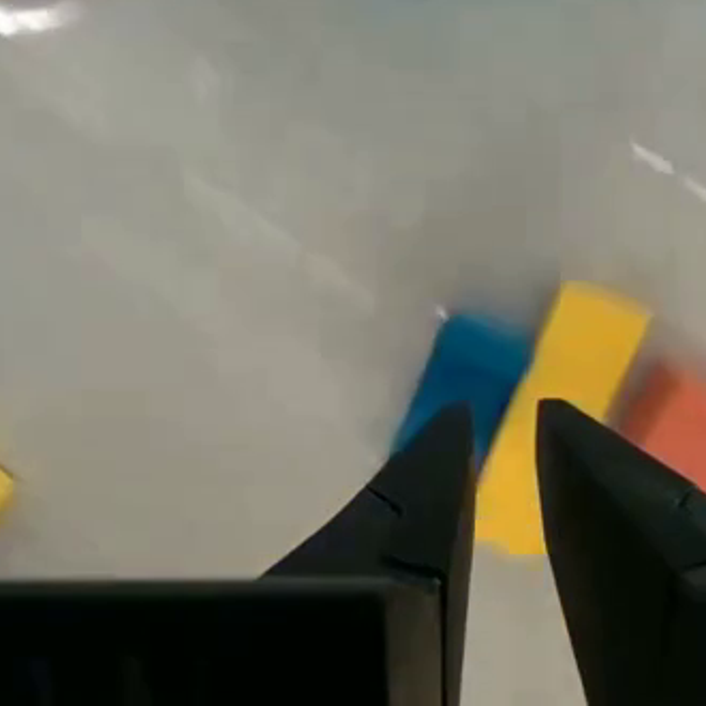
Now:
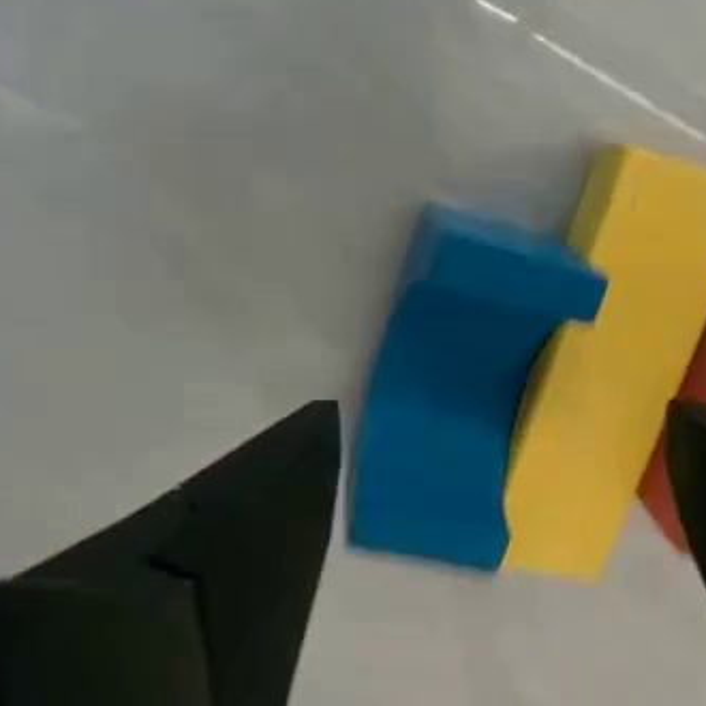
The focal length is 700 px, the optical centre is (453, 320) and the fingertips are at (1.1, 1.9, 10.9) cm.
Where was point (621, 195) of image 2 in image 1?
[558, 312]
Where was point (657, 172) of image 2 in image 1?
[585, 298]
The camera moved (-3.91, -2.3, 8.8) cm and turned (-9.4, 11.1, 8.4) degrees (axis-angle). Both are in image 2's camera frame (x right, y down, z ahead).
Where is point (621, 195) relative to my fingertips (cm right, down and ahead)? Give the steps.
Same point in image 1: (558, 312)
Lens distortion: small
Without the rotation = (558, 312) rotated by (9.4, -11.1, -8.4) degrees = (412, 191)
Shift in x = 412 - 621 = -209 px
Pixels from centre = 412 - 453 = -41 px
Depth = (focal length × move right - pixels from centre × move ahead) / shift = (700 × (-3.91) - (-41) × 8.8) / (-209) = (-2737 - (-360.8)) / (-209) = -2376.2 / (-209) = 11.4 cm
Right of the camera = (x - centre x) × depth / focal length = (621 - 453) × 11.4 / 700 = 2.7 cm
Down from the camera = (y - centre y) × depth / focal length = (195 - 320) × 11.4 / 700 = -2.0 cm
Offset = (right, down, depth) - fingertips = (2.7, -2.0, 11.4) - (1.1, 1.9, 10.9) = (1.6, -3.9, 0.5) cm
Would the fingertips close on that exact spot? no
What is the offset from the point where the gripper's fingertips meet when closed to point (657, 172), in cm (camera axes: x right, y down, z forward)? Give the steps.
Same point in image 1: (585, 298)
Lens distortion: small
Without the rotation = (585, 298) rotated by (9.4, -11.1, -8.4) degrees = (436, 173)
Shift in x = 436 - 657 = -221 px
Pixels from centre = 436 - 453 = -17 px
Depth = (focal length × move right - pixels from centre × move ahead) / shift = (700 × (-3.91) - (-17) × 8.8) / (-221) = (-2737 - (-149.6)) / (-221) = -2587.4 / (-221) = 11.7 cm
Right of the camera = (x - centre x) × depth / focal length = (657 - 453) × 11.7 / 700 = 3.4 cm
Down from the camera = (y - centre y) × depth / focal length = (172 - 320) × 11.7 / 700 = -2.5 cm
Offset = (right, down, depth) - fingertips = (3.4, -2.5, 11.7) - (1.1, 1.9, 10.9) = (2.3, -4.4, 0.8) cm
Would the fingertips close on that exact spot? no
